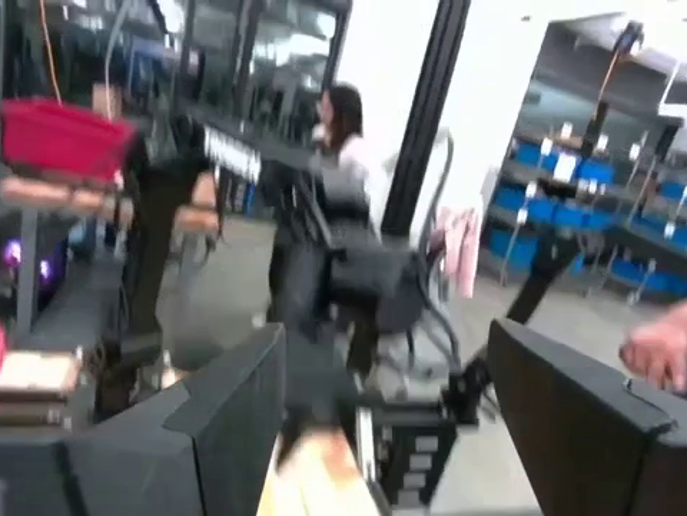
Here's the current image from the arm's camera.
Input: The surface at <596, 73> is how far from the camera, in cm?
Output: 529.2 cm.
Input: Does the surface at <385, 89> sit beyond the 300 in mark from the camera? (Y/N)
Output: N.
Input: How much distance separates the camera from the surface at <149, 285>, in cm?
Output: 61.2 cm.
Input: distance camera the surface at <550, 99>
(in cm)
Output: 538.2 cm.
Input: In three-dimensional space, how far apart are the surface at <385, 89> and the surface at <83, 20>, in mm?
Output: 2641 mm.
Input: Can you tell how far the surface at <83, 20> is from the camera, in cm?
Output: 364.8 cm.
